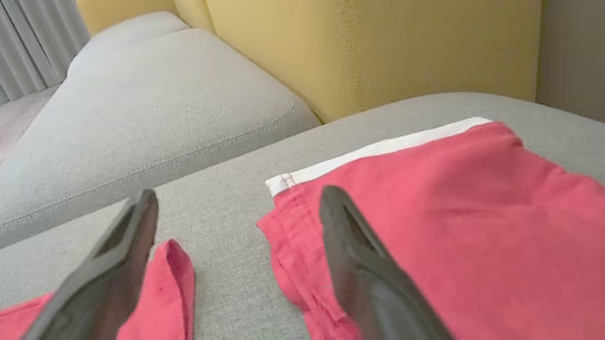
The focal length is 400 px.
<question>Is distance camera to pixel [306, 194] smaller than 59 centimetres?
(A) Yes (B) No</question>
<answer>A</answer>
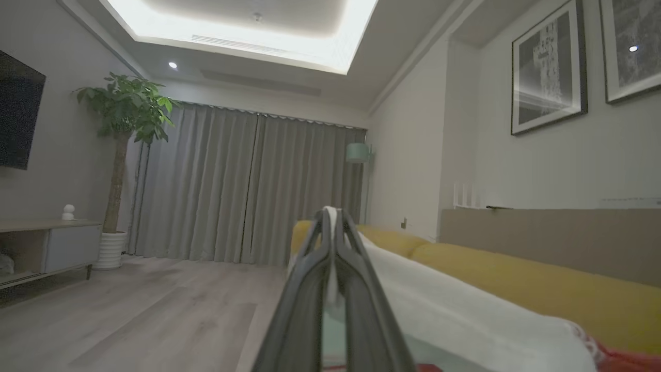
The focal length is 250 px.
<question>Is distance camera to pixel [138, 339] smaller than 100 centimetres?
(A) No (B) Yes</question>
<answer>A</answer>
